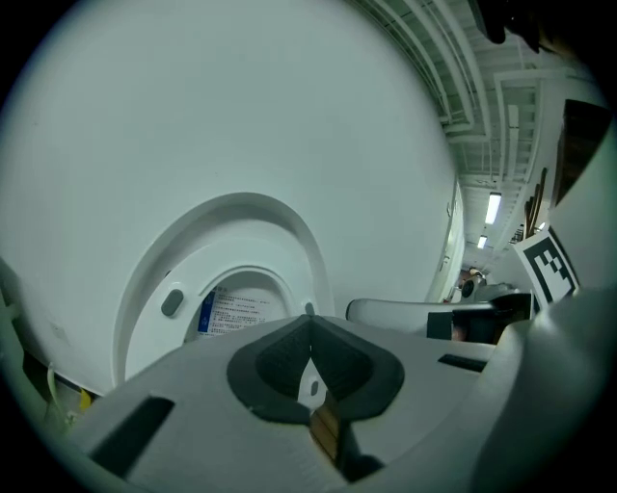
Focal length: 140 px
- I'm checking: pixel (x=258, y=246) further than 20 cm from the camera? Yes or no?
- yes
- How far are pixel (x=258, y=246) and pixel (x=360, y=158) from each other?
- I'd say 38.2 cm.
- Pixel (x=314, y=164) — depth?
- It's roughly 31.0 cm from the lens.
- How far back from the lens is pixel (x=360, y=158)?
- The camera is 38.5 cm from pixel (x=360, y=158).
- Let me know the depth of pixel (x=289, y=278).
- Somewhere near 30.8 cm.
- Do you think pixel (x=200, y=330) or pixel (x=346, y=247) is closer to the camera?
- Pixel (x=200, y=330) is nearer the lens.
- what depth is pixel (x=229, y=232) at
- About 23.7 cm from the camera.
